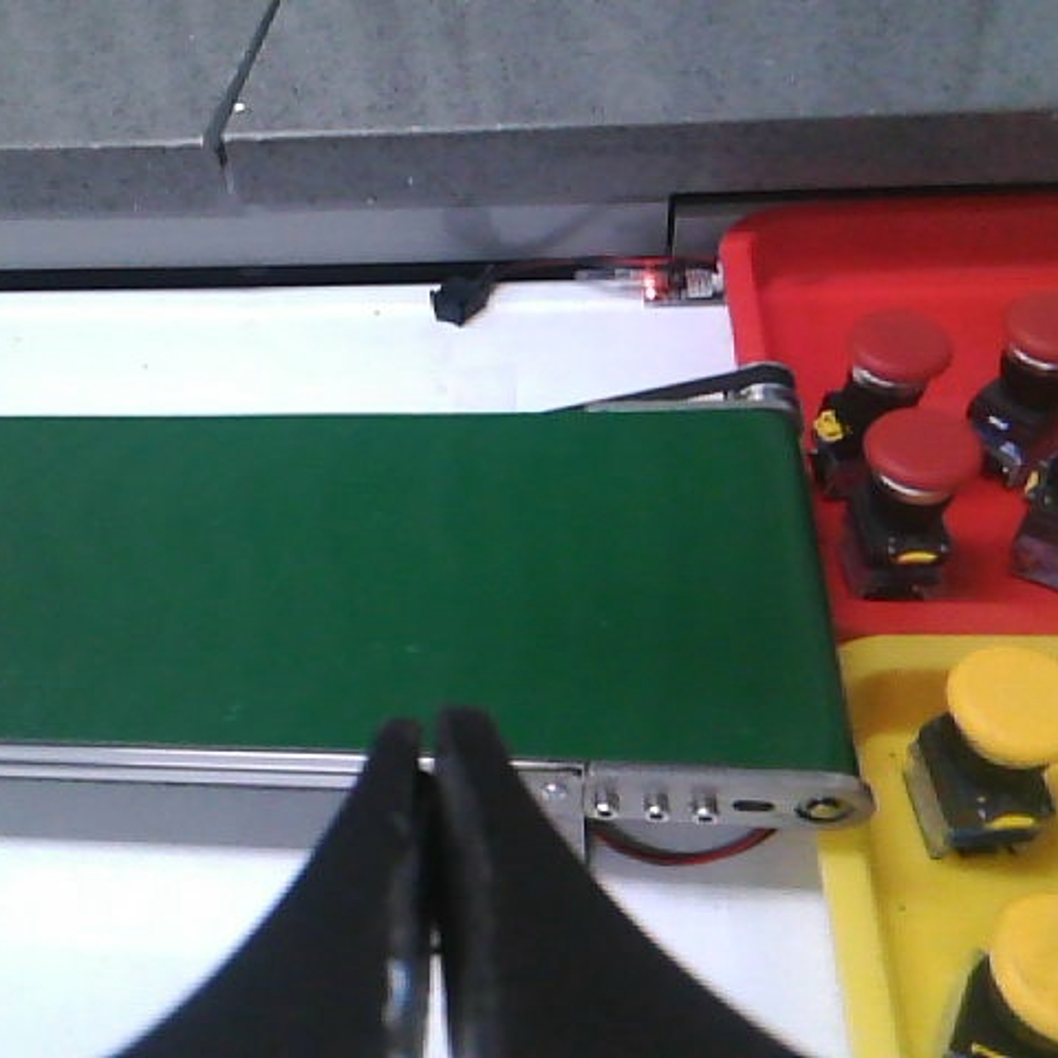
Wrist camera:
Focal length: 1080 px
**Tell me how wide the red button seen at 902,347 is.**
~0.036 m

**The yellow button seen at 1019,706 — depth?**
~0.303 m

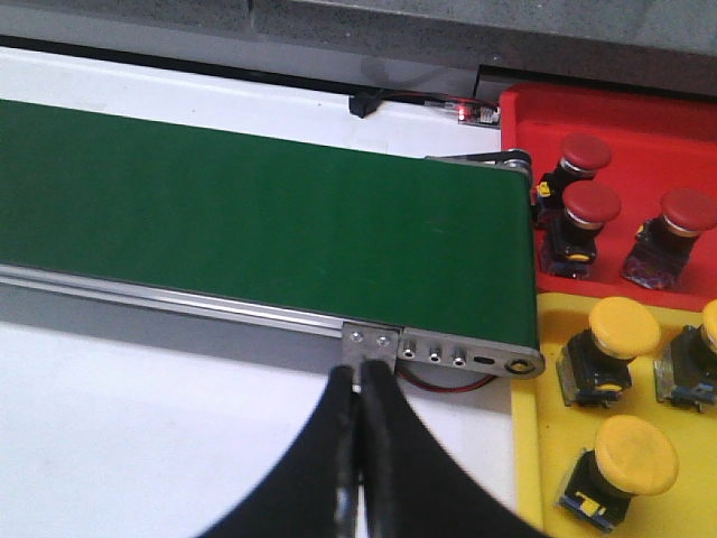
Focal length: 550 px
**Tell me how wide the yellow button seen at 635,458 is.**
~0.037 m

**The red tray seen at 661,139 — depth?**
~0.535 m

